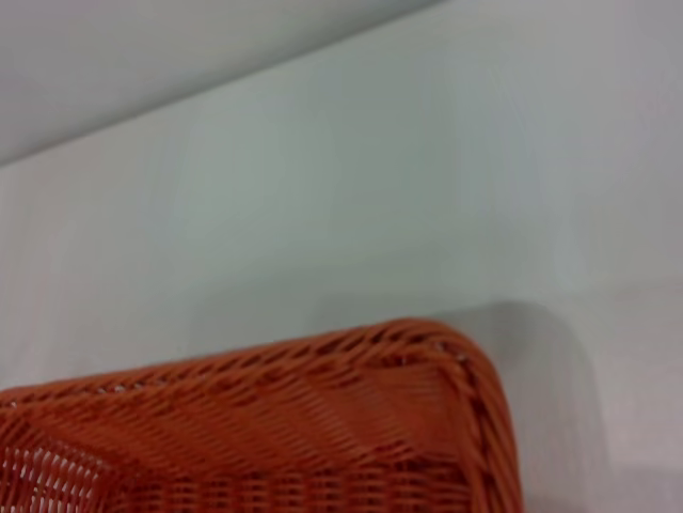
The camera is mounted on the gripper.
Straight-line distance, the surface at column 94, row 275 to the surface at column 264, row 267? Around 0.150 meters.
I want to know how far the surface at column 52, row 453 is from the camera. Close to 0.341 meters.
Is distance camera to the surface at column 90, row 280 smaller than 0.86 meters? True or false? True.
